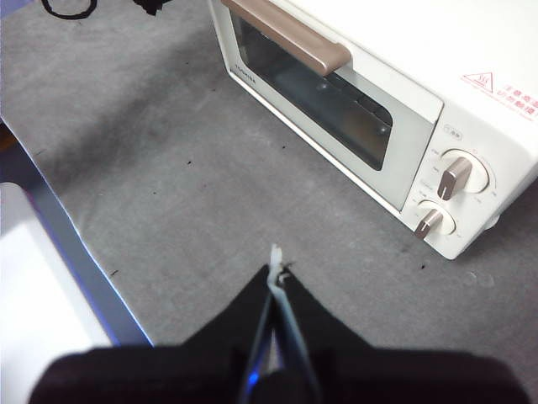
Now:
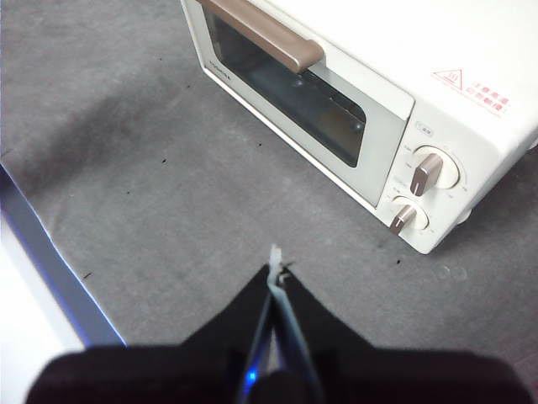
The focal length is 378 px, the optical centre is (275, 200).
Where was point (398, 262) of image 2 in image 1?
[423, 267]
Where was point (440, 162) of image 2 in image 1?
[468, 165]
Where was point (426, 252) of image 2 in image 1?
[452, 257]
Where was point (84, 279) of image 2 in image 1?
[111, 276]
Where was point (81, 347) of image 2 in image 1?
[108, 342]
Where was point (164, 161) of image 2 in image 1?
[189, 162]
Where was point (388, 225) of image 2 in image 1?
[413, 229]
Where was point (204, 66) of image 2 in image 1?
[230, 70]
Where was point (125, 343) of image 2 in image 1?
[150, 340]
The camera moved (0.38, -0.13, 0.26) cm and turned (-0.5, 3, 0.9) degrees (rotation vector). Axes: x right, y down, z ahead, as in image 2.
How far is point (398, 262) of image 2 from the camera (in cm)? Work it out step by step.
In image 1: (423, 267)
Lens distortion: small
Corrected for the turn = (423, 267) rotated by (0.5, -3, -0.9) degrees = (401, 260)
Shift in x = 401 - 398 = 3 px, too small to triangulate
Estimated depth ≈ 40.0 cm
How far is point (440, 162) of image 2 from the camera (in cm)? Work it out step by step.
In image 1: (468, 165)
Lens distortion: small
Corrected for the turn = (468, 165) rotated by (0.5, -3, -0.9) degrees = (443, 160)
Shift in x = 443 - 440 = 3 px, too small to triangulate
Estimated depth ≈ 26.1 cm
